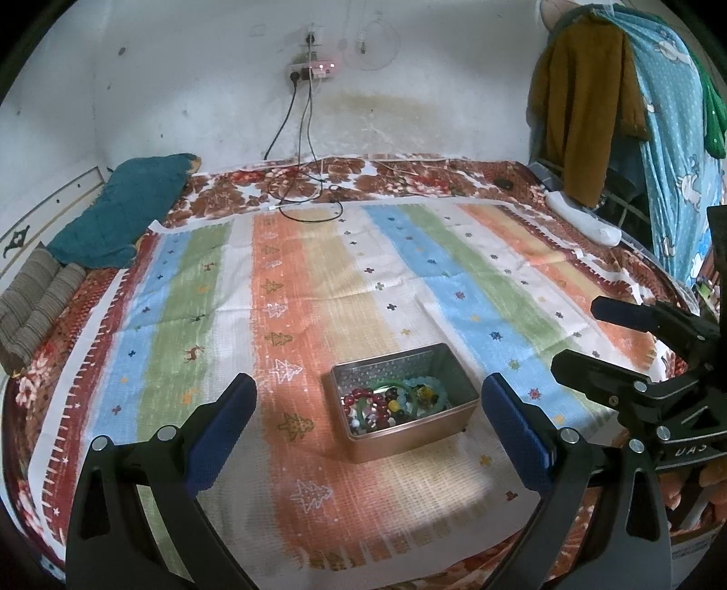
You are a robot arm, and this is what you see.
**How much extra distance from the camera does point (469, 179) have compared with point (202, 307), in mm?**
621 mm

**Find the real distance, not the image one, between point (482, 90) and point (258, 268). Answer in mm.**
1245 mm

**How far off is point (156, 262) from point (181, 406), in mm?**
433 mm

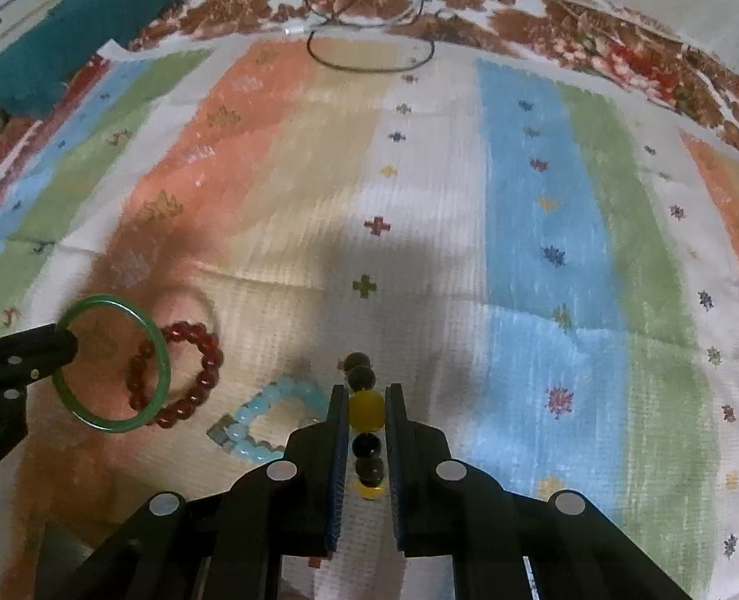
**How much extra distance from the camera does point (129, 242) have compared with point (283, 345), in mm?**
37 mm

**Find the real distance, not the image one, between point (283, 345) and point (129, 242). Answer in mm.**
172 mm

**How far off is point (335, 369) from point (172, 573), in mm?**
186 mm

